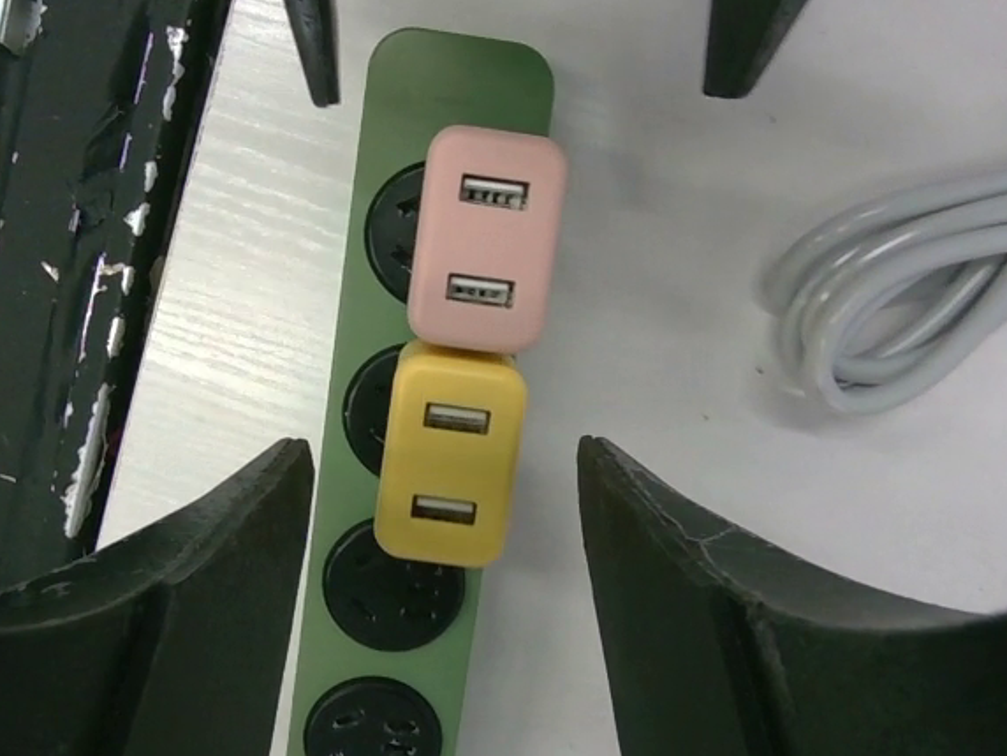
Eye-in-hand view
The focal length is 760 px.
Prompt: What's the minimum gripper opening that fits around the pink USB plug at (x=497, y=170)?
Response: Around 25 millimeters.

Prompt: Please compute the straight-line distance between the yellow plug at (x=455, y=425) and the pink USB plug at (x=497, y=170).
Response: Around 48 millimeters.

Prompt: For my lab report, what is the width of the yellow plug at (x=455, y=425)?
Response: Around 25 millimeters.

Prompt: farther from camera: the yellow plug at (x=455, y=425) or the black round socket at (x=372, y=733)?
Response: The black round socket.

